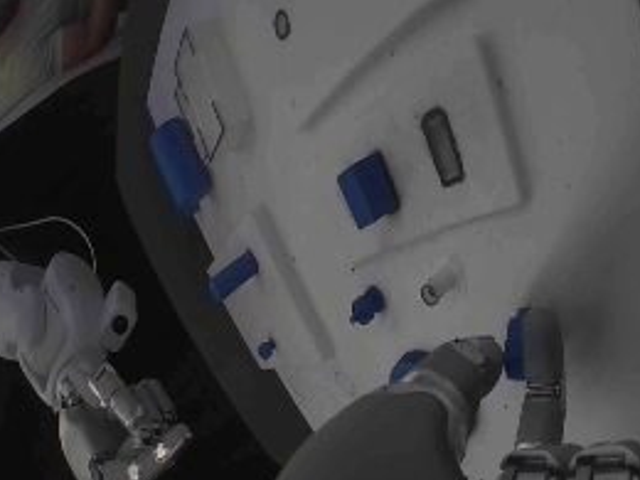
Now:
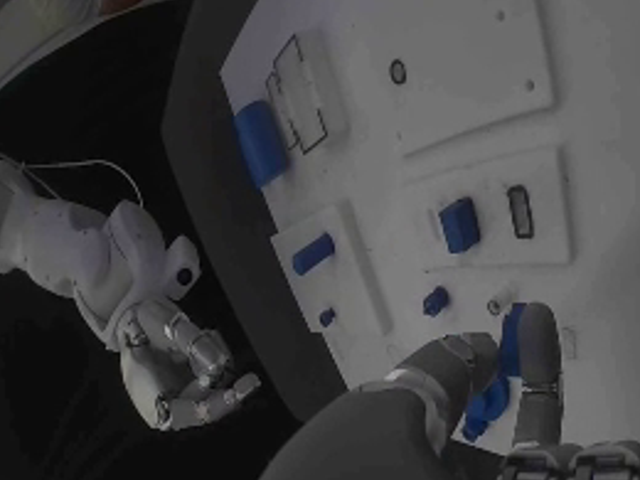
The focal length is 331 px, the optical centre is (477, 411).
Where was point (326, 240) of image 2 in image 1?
[247, 257]
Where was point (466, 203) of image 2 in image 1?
[374, 158]
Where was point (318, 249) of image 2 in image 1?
[239, 270]
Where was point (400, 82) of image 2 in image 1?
[285, 35]
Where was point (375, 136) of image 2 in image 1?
[276, 116]
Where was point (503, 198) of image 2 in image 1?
[417, 134]
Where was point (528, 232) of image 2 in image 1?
[456, 174]
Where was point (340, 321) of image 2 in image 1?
[282, 351]
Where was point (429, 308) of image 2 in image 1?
[358, 316]
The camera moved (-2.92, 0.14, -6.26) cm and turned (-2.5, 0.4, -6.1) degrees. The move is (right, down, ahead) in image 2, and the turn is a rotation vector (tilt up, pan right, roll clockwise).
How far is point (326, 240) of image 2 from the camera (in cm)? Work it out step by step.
In image 1: (247, 257)
Lens distortion: too large to triangulate
Estimated depth: about 25.7 cm
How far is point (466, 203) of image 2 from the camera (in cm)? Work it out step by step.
In image 1: (374, 158)
Lens distortion: too large to triangulate
Estimated depth: about 17.8 cm
